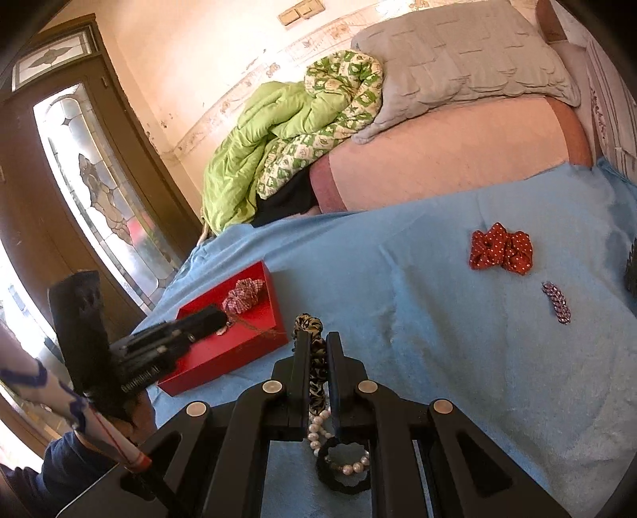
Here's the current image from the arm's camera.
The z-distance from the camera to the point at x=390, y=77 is 413 millimetres.
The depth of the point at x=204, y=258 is 838 millimetres.
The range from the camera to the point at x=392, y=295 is 310 millimetres.
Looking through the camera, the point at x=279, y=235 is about 665 millimetres away.
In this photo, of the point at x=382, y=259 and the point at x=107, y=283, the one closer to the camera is the point at x=382, y=259.
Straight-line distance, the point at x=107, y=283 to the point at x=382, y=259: 1159 millimetres.
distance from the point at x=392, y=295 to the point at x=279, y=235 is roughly 429 millimetres
